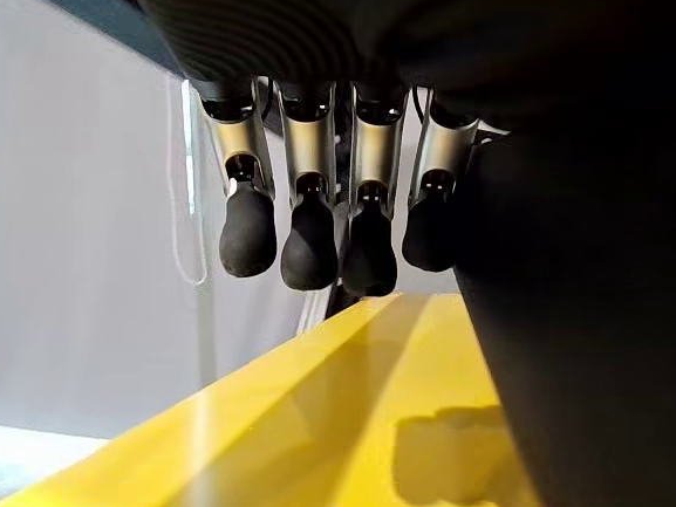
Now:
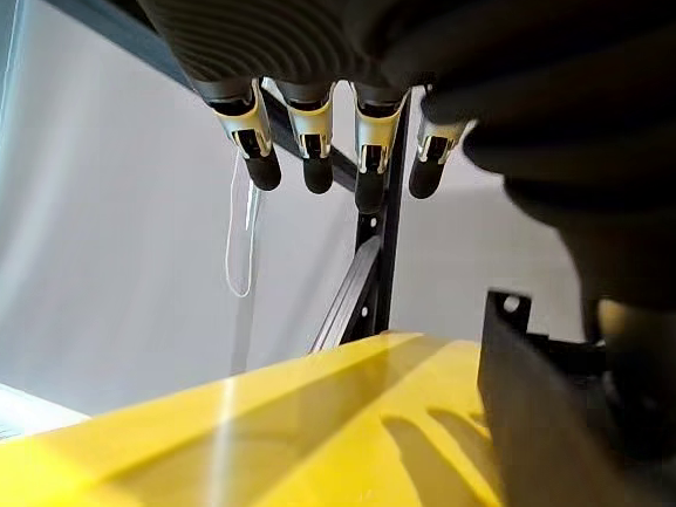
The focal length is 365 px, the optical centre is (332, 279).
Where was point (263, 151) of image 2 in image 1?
on the gripper
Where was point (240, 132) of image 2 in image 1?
on the gripper
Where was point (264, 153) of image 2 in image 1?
on the gripper
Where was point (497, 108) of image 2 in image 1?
on the gripper
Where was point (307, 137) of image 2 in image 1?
moved
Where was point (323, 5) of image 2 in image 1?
on the gripper
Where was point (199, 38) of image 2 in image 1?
on the gripper
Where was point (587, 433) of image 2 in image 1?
on the gripper
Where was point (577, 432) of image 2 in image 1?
on the gripper
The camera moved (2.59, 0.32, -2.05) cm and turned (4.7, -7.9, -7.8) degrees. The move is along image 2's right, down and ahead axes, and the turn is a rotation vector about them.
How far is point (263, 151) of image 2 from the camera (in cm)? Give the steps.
Match in image 1: it moves with the camera, so can't triangulate
Estimated depth ~ 15.4 cm
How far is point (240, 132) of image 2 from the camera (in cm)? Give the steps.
Match in image 1: it moves with the camera, so can't triangulate
Estimated depth ~ 13.9 cm
